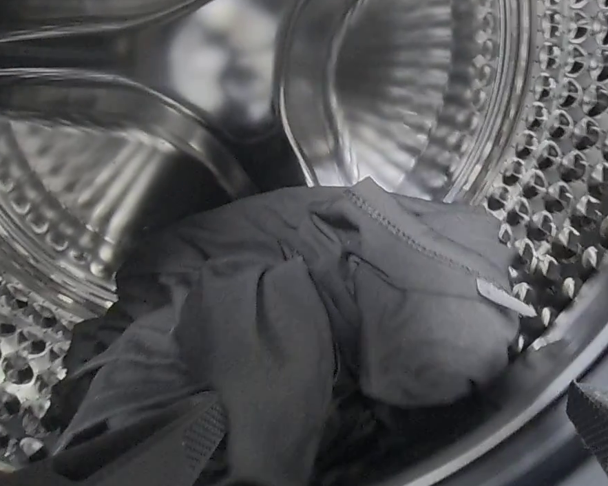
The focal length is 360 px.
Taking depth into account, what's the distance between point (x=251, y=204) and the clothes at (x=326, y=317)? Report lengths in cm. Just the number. 8.3
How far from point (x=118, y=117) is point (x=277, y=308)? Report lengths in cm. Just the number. 18.9
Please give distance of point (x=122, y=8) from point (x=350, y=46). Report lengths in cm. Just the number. 15.7
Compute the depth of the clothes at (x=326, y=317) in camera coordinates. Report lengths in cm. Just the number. 15.2
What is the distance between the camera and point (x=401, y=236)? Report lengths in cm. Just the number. 15.7
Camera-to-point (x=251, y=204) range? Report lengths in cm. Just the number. 20.2
